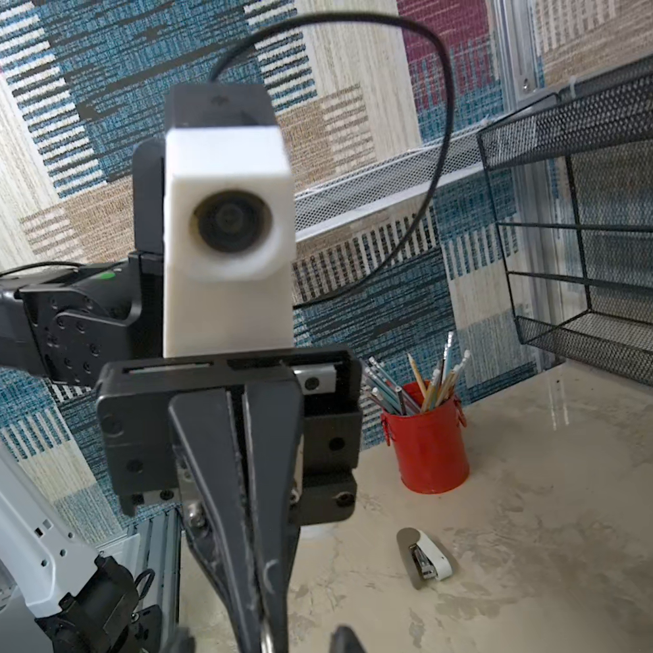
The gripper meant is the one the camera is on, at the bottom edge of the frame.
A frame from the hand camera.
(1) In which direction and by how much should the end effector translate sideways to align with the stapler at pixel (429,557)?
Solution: Right by 17.7 centimeters.
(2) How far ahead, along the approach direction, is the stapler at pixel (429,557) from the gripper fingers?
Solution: 29.3 centimeters.
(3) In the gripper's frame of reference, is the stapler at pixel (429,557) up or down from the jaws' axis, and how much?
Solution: Down by 27.6 centimeters.
